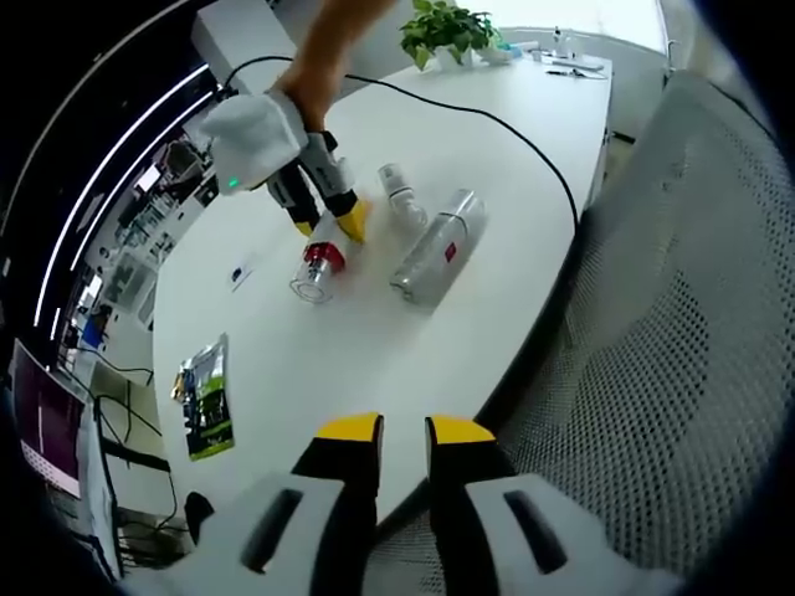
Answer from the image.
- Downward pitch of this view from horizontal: 52°
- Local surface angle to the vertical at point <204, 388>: 88°
